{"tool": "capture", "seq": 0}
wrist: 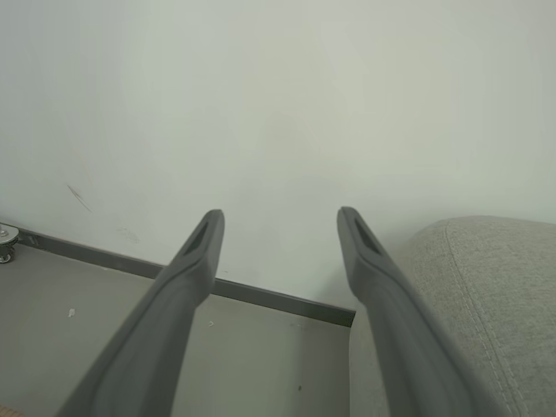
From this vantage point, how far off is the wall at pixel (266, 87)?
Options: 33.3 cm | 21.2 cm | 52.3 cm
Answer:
33.3 cm
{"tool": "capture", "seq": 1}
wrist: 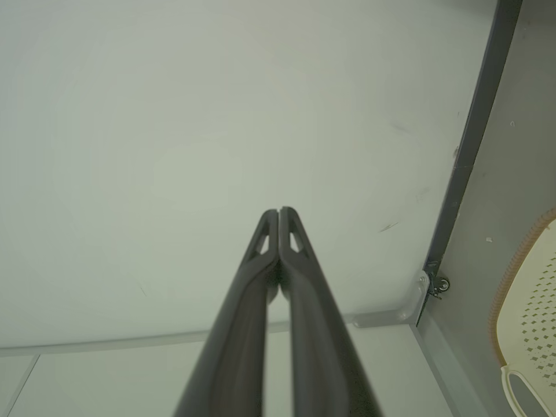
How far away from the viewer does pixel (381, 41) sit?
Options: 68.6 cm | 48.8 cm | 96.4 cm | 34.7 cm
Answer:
48.8 cm
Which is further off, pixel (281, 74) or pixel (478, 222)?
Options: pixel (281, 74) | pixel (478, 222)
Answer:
pixel (478, 222)
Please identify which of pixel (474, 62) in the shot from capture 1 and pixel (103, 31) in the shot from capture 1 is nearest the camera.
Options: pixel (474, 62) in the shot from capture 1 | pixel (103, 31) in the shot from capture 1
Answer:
pixel (103, 31) in the shot from capture 1
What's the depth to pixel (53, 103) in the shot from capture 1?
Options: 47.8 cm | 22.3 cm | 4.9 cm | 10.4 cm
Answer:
47.8 cm
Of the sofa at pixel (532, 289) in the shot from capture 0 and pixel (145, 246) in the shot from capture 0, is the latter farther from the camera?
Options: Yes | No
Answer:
Yes
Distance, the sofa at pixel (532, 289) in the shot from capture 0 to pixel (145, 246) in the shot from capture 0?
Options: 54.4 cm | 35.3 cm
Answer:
54.4 cm
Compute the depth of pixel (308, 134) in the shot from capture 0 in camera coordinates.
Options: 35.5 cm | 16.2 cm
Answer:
35.5 cm
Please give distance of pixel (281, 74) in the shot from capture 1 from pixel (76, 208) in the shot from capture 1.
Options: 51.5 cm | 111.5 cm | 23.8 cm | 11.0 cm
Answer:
51.5 cm
